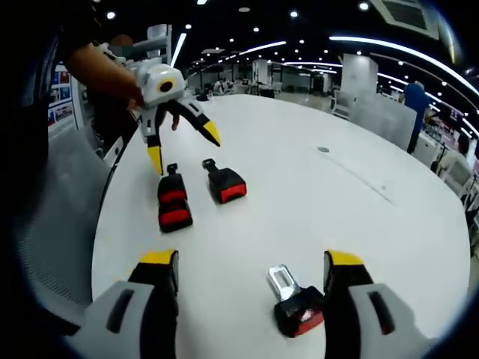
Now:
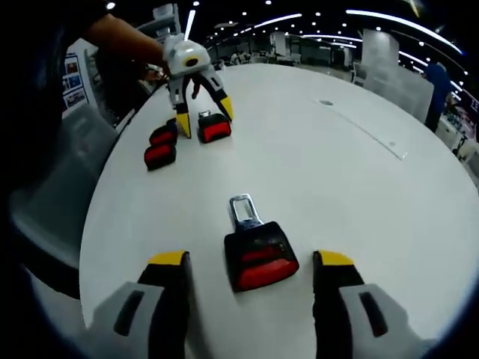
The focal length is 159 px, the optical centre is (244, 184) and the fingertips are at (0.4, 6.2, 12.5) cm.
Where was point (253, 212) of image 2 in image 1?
[291, 279]
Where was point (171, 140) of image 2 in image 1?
[183, 198]
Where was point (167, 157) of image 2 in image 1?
[186, 221]
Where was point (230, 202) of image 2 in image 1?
[268, 272]
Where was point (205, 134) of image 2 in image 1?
[222, 194]
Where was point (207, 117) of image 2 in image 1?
[216, 171]
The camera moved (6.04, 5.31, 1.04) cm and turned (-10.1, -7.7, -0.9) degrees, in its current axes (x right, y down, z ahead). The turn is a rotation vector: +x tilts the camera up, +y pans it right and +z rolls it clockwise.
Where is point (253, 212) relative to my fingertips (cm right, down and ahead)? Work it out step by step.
Match in image 1: (291, 279)
Lens distortion: too large to triangulate
Depth ~ 14.7 cm
Right of the camera = (x - centre x) * depth / focal length = (253 - 244) * 14.7 / 159 = 0.8 cm
Down from the camera = (y - centre y) * depth / focal length = (212 - 184) * 14.7 / 159 = 2.6 cm
Offset = (right, down, depth) - fingertips = (0.8, 2.6, 14.7) - (0.4, 6.2, 12.5) = (0.4, -3.6, 2.2) cm
Between the fingers? no
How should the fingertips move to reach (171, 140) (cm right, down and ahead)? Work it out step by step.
Match in image 1: (183, 198)
Lens distortion: too large to triangulate
Depth ~ 24.5 cm
Right of the camera ~ -12.6 cm
Down from the camera ~ -7.6 cm
Offset = (right, down, depth) - fingertips = (-12.6, -7.6, 24.5) - (0.4, 6.2, 12.5) = (-13.0, -13.8, 12.0) cm
Between the fingers? no
